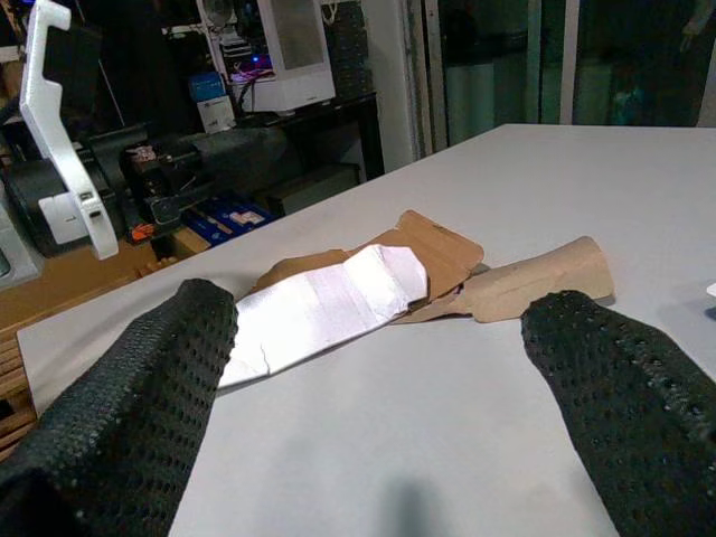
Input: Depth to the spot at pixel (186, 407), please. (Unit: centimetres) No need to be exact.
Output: 8
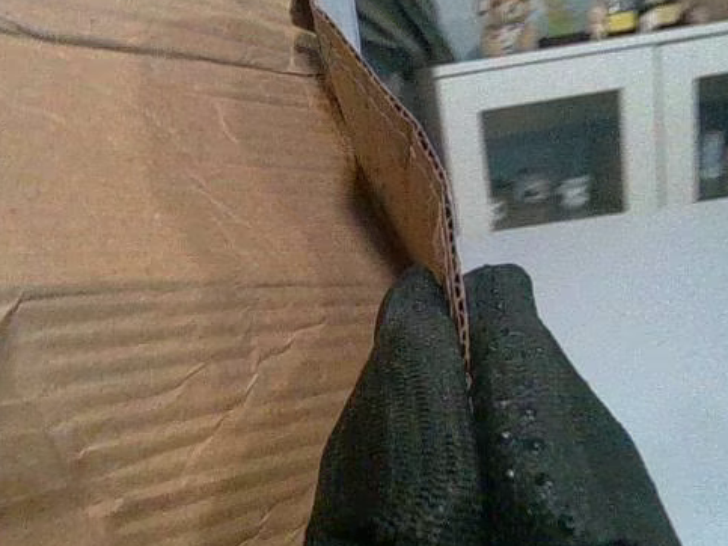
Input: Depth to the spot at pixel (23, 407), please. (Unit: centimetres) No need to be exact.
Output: 10
